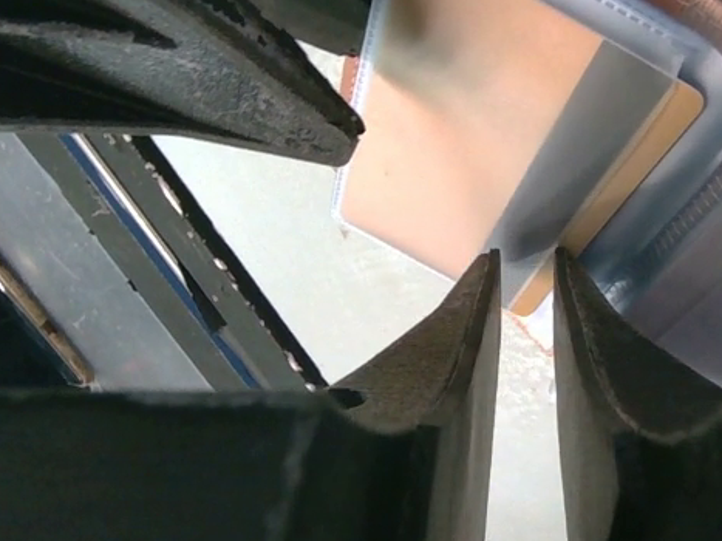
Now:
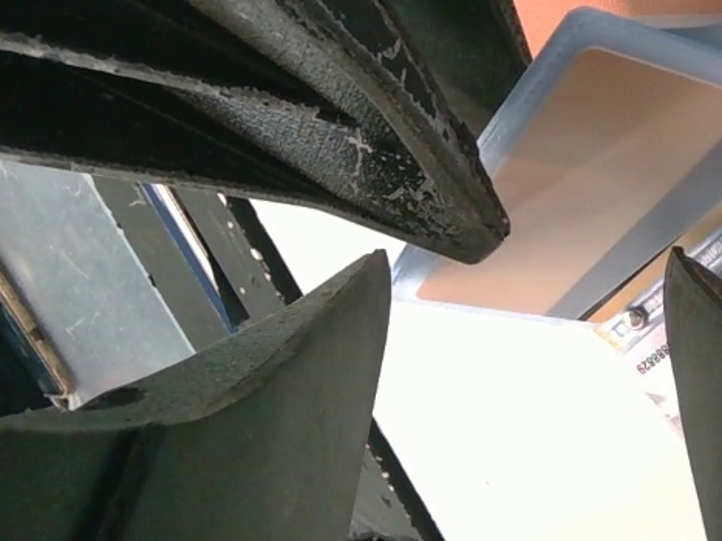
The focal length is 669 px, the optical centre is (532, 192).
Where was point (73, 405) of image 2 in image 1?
[94, 390]
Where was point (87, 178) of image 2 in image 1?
[52, 183]
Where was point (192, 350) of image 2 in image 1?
[182, 351]
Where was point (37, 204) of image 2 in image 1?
[19, 208]
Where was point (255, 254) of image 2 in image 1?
[219, 264]
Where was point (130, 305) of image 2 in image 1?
[120, 306]
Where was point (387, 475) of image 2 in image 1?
hidden
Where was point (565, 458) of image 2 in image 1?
[543, 476]
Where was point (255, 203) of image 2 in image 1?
[209, 213]
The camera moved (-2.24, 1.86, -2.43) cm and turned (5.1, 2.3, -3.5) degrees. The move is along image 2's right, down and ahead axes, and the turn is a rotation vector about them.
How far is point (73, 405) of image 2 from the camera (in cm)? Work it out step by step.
Match in image 1: (94, 390)
Lens distortion: too large to triangulate
Depth ≈ 59.0 cm
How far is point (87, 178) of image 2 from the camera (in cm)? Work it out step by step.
Match in image 1: (52, 183)
Lens distortion: small
Corrected for the turn = (52, 183) rotated by (-5.1, -2.3, 3.5) degrees = (9, 212)
Shift in x = 9 − 87 = -78 px
Pixels from centre = 9 − 532 = -523 px
Depth = (focal length × move right − pixels from centre × move ahead) / shift = (669 × (-2.24) − (-523) × (-2.43)) / (-78) = (-1498.56 − 1270.89) / (-78) = -2769.45 / (-78) = 35.5 cm
